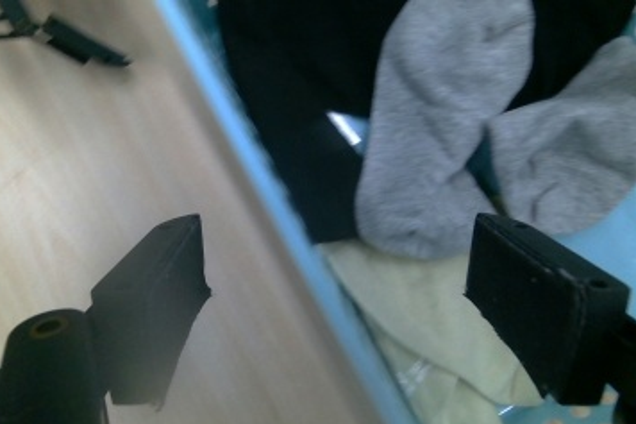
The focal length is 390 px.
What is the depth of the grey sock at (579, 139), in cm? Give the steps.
Real size ≈ 5.9 cm
Endpoints: (553, 99), (620, 199)
Size in pixels = √((620 − 553)² + (199 − 99)²) = 120 px
Distance from the camera = focal length × real size / size in pixels = 390 × 5.9 / 120 = 19.2 cm
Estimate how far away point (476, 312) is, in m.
0.20
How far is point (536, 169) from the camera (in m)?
0.20
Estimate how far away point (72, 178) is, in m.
0.22
